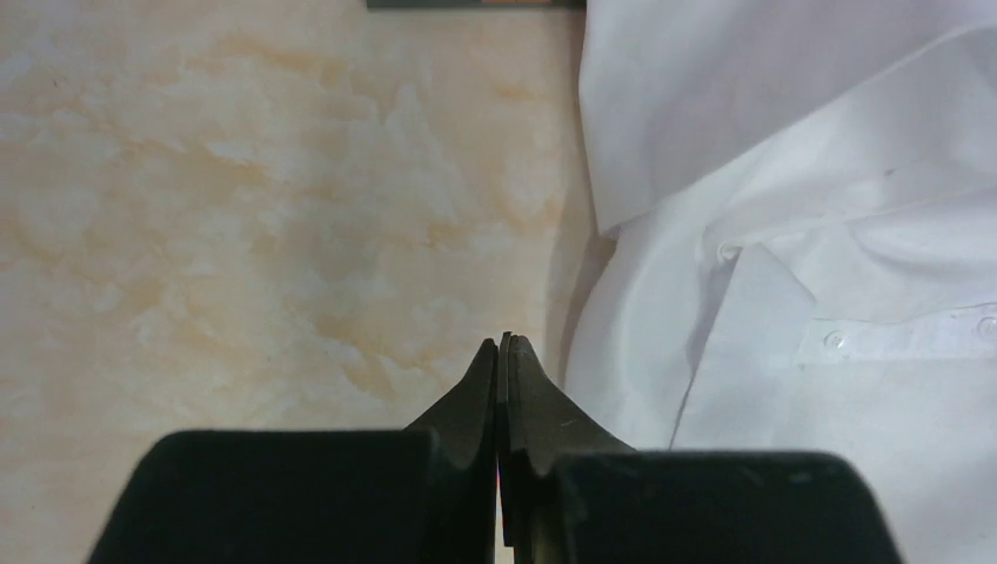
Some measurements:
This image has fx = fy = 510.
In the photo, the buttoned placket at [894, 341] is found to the right of the gripper.
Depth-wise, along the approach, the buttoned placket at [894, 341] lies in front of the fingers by 6 cm.
